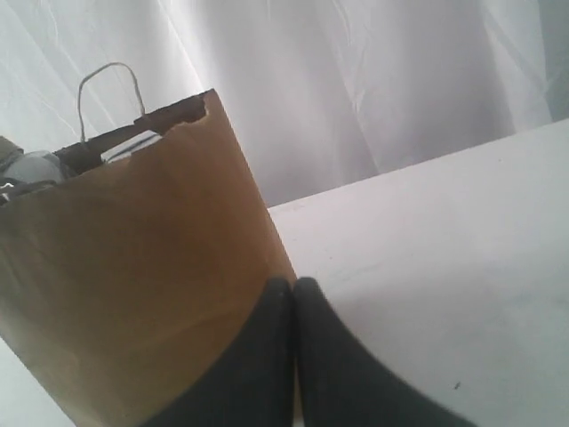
In terms of depth, which comes first from the camera: point 239,376 or point 180,387? Reply in plain English. The closer one is point 239,376.
What's the camera's distance to point 338,217 (mm)? Reply in plain English. Looks like 673 millimeters.
Find the depth of point 344,373. [mm] Reply in plain English. Depth: 73 millimeters.
